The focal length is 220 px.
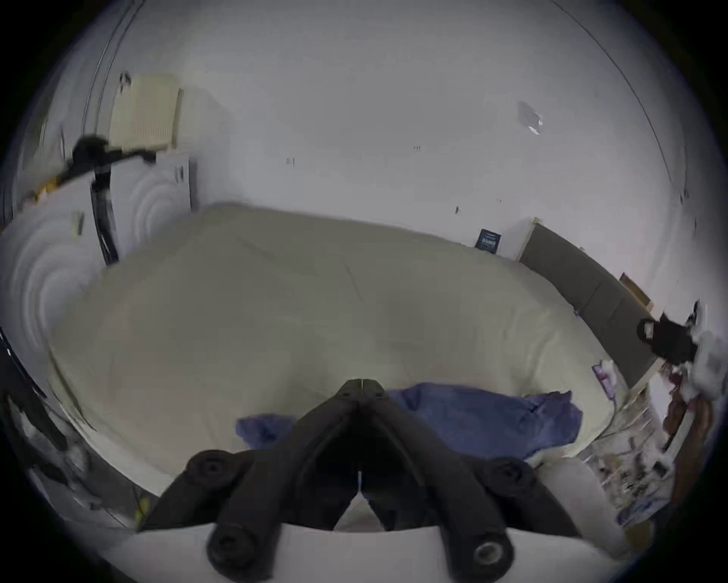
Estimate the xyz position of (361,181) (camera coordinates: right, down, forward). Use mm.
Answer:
(-13, -587, 1042)

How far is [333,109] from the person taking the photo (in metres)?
0.82

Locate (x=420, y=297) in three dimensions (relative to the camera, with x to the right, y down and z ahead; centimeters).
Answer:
(15.5, 1.2, 58.2)

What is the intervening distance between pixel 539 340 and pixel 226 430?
2.705 ft

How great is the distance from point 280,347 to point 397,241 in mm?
741

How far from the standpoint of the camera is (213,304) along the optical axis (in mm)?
387

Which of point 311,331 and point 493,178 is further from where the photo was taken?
point 493,178

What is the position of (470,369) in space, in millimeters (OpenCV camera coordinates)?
(225, 164, 404)

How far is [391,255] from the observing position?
77.9 centimetres

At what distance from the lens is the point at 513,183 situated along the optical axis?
1019 millimetres

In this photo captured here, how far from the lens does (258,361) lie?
0.32m

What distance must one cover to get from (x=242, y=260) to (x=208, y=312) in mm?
215

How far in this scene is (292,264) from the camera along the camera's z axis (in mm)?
572

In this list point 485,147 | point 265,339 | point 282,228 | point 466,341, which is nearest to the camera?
point 265,339

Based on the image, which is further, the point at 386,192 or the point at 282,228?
the point at 386,192

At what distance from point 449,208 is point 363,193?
0.51 m

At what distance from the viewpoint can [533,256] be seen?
110.4 cm

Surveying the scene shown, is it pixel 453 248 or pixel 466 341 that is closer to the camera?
pixel 466 341

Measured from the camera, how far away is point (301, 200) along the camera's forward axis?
1086 millimetres

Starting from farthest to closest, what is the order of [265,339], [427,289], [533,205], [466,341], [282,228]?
1. [533,205]
2. [282,228]
3. [427,289]
4. [466,341]
5. [265,339]

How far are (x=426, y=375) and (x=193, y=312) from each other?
48.6cm

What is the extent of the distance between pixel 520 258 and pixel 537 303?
655 millimetres

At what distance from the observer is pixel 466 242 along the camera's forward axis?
4.145 feet
